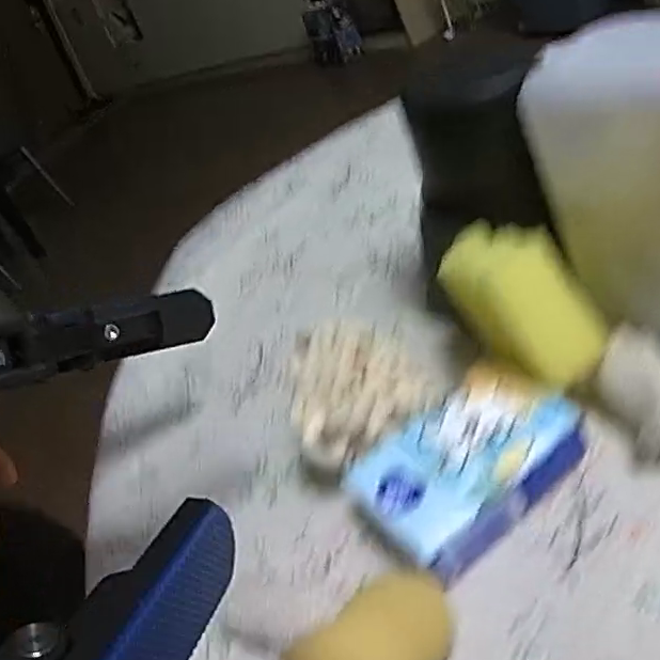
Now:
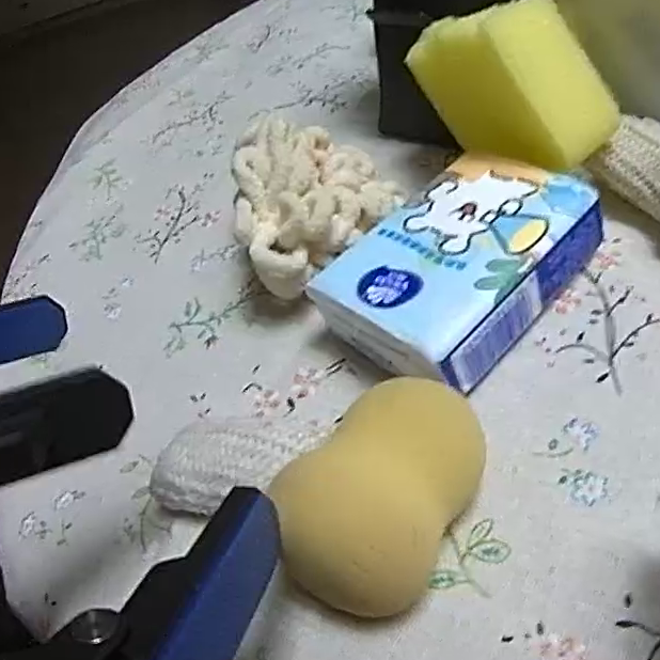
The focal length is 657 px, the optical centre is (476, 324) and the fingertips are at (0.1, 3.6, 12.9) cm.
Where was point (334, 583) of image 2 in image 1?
out of view
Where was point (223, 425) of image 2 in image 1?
[272, 575]
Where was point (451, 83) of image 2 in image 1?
[469, 305]
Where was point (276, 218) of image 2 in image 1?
[323, 413]
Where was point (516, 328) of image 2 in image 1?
[499, 529]
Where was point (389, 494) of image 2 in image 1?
out of view
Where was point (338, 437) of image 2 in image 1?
[344, 615]
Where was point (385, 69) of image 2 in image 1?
[427, 263]
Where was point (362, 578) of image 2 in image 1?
out of view
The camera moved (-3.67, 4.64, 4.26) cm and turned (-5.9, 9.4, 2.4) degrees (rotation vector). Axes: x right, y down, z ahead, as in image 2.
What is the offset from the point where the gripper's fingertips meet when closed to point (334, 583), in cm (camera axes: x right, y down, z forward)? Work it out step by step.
Match in image 1: out of view, so can't triangulate
Depth ≈ 12.4 cm
Right of the camera ≈ -2.9 cm
Down from the camera ≈ 5.3 cm
Offset = (right, down, depth) - fingertips = (-2.9, 5.3, 12.4) - (0.1, 3.6, 12.9) = (-3.0, 1.7, -0.5) cm
Between the fingers? maybe
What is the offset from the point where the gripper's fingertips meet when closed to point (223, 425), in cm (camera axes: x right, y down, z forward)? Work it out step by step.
Match in image 1: (272, 575)
Lens distortion: too large to triangulate
Depth ≈ 16.2 cm
Right of the camera ≈ -6.6 cm
Down from the camera ≈ 2.7 cm
Offset = (right, down, depth) - fingertips = (-6.6, 2.7, 16.2) - (0.1, 3.6, 12.9) = (-6.7, -0.9, 3.3) cm
Between the fingers? no
